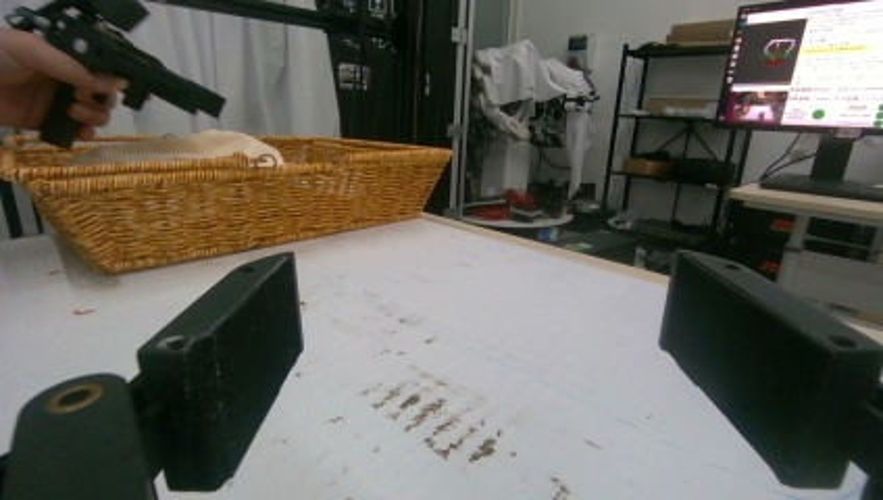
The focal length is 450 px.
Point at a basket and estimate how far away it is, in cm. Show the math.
Pixel: (238, 198)
Edges: (36, 205), (426, 202)
Size in pixels = √((426 - 36)² + (205 - 202)²) = 390 px
Physical size ≈ 36.5 cm
Distance = focal length · physical size / size in pixels = 450 · 36.5 / 390 = 42.1 cm
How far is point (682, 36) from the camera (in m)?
2.570
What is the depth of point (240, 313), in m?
0.076
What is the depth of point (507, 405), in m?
0.215
